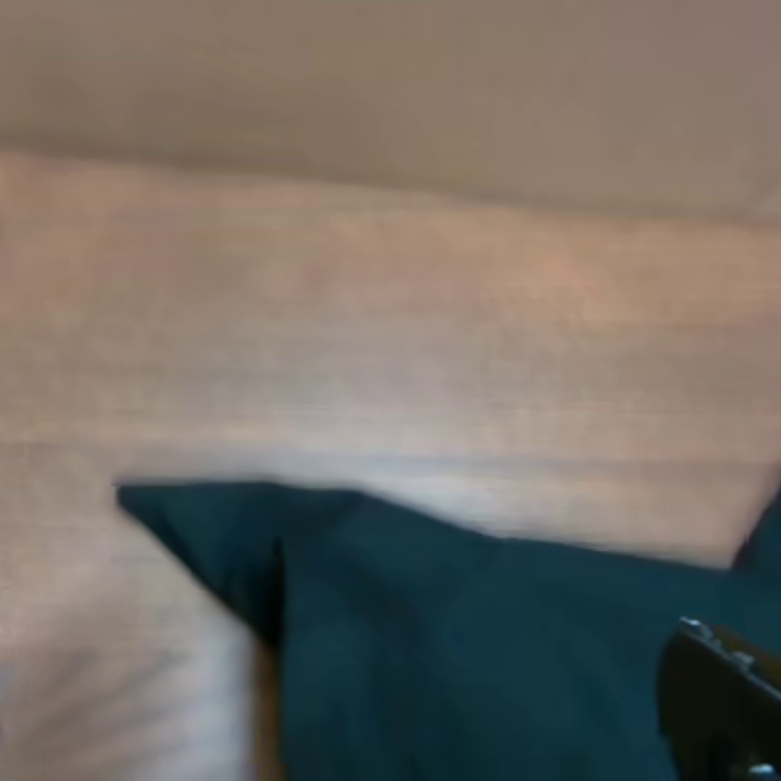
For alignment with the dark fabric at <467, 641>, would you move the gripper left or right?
Right, that's it.
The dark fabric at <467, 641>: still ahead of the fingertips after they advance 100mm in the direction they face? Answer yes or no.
yes
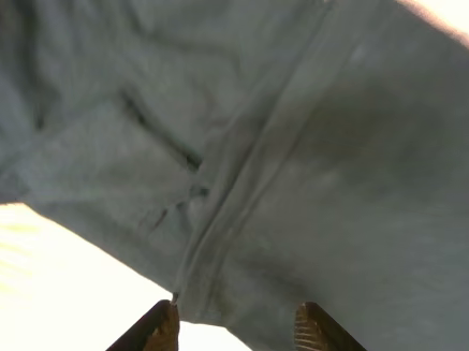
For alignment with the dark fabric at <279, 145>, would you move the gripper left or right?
Right, that's it.
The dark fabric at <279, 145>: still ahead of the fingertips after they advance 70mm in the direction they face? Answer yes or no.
yes
